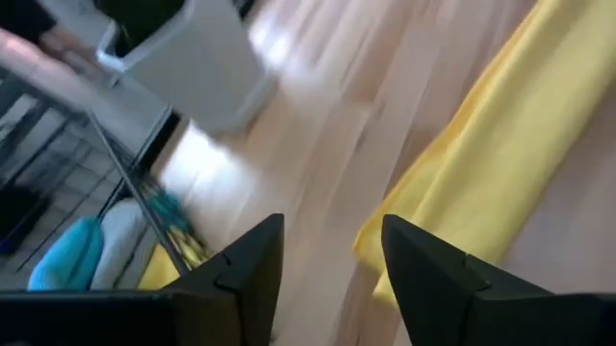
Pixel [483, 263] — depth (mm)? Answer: approx. 70 mm
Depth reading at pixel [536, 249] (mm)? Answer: approx. 208 mm
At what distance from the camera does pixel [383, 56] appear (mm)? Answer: approx. 343 mm
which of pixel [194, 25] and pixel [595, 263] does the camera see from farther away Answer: pixel [194, 25]
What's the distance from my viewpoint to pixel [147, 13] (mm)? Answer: approx. 286 mm
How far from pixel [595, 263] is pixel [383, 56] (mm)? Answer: approx. 260 mm
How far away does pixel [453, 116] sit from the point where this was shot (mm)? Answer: approx. 276 mm
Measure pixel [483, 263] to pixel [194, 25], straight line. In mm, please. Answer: approx. 293 mm
